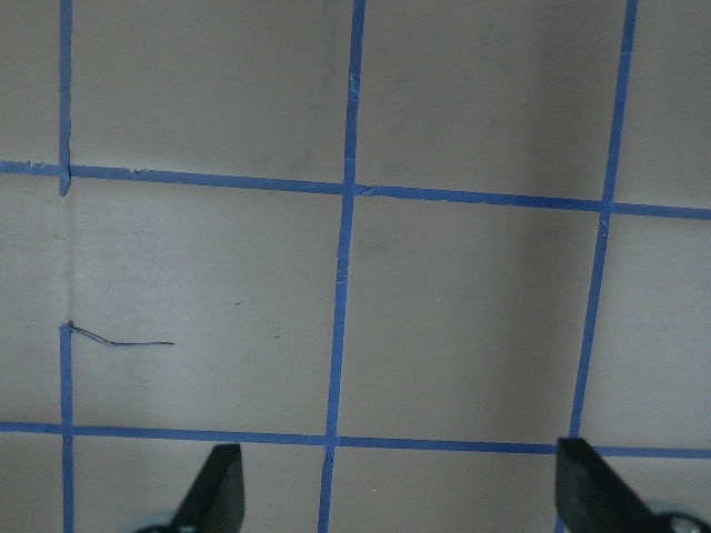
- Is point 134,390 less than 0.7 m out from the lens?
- Yes.
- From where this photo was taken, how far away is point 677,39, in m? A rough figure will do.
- 0.46 m.
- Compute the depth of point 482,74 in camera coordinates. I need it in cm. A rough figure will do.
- 46 cm.
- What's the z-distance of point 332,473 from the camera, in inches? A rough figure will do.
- 20 in.
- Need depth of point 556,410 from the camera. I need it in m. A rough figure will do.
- 0.51 m.
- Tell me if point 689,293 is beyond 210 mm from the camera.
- Yes.
